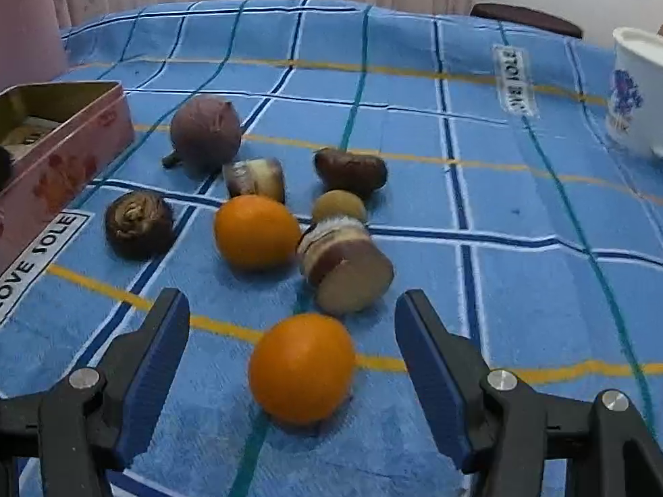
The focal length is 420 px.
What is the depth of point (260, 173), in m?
0.210
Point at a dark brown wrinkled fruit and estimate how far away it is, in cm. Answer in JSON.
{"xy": [343, 170], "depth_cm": 22.5}
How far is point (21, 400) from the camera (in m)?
0.066
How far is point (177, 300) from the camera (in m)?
0.109
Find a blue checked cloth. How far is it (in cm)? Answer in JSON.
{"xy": [594, 267], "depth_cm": 17.0}
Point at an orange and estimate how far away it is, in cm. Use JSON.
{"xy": [302, 365], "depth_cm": 12.1}
